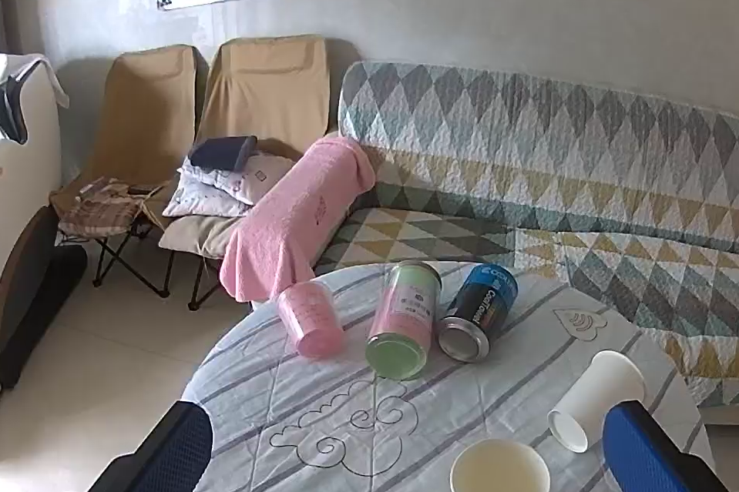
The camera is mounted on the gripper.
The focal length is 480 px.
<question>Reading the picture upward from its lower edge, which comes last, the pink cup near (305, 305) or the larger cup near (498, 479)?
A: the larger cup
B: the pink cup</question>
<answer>B</answer>
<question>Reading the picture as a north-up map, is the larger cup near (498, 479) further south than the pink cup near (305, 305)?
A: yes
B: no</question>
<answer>A</answer>
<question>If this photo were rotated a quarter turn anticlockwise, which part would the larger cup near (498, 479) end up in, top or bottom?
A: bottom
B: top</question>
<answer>B</answer>
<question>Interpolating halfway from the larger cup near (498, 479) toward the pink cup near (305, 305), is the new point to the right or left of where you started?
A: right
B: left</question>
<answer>B</answer>
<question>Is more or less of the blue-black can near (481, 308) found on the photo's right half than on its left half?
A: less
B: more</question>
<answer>B</answer>
